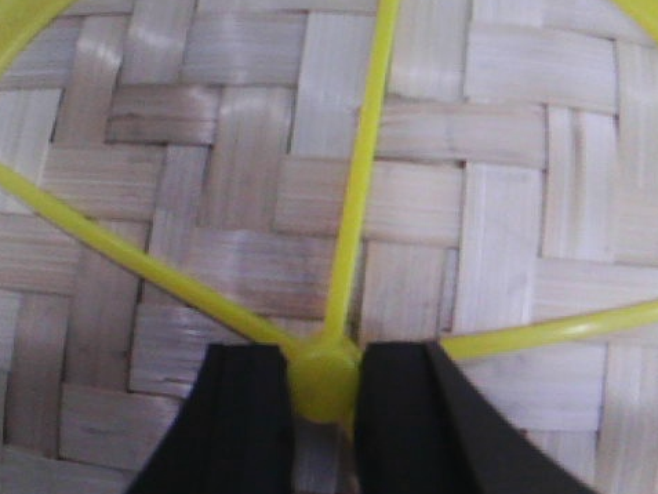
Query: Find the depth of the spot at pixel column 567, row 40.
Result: 132 mm
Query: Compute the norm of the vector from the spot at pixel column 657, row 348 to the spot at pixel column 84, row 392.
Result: 102 mm
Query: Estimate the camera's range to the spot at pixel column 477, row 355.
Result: 120 mm
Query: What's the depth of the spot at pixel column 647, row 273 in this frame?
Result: 125 mm
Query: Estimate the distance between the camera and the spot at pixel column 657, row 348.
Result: 123 mm
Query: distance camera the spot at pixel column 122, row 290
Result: 124 mm
